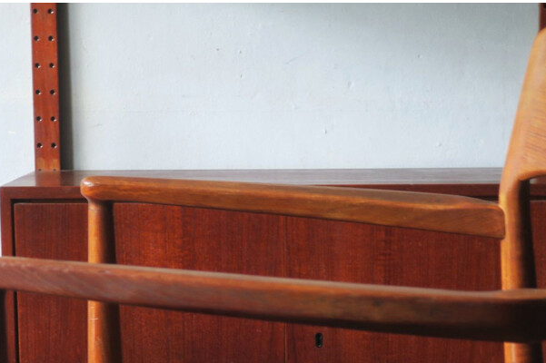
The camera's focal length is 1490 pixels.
Which one is deeper in the image, the cabinet door panel @ (52, 338) or the chair armrest @ (313, 201)? Reply in plain English.
The cabinet door panel is further.
quick check: the spot at (529, 107) or the spot at (196, 216) closer to cam? Reply in plain English.
The spot at (529, 107) is closest.
What depth would a depth sensor at the camera report for the spot at (321, 140)? No need to be exact. Reply in plain English.
Around 2.3 m.
How far into the scene is the spot at (438, 256), counting from the camera? No need to be exact. Reply in plain English.
Approximately 2.0 m.
In three-dimensional space, how far apart are the chair armrest @ (313, 201) and the cabinet door panel @ (52, 338)? No need to be exact. Reply in plain English.
Around 0.7 m, point to point.
